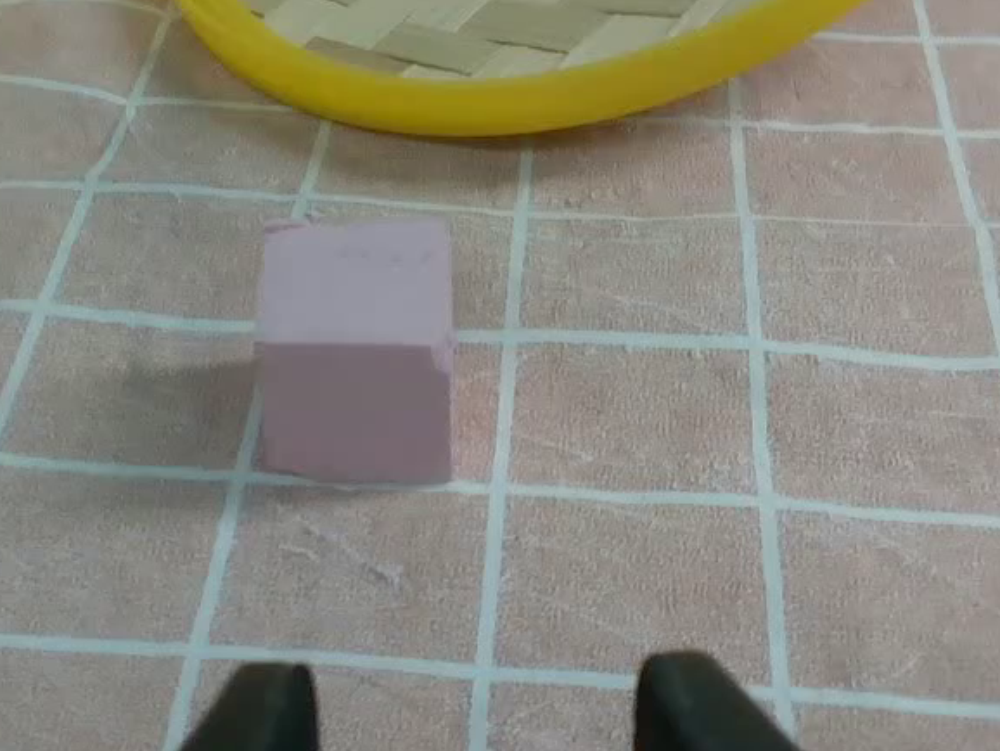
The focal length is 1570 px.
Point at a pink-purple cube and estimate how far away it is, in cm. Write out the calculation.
Position in the image: (355, 277)
Endpoints: (355, 224), (355, 481)
Size in the image = 481 − 224 = 257 px
Actual size ≈ 4.7 cm
Depth = focal length × actual size ÷ size in the image = 1570 × 4.7 ÷ 257 = 28.7 cm
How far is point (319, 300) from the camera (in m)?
0.270
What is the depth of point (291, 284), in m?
0.274
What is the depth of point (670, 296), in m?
0.321
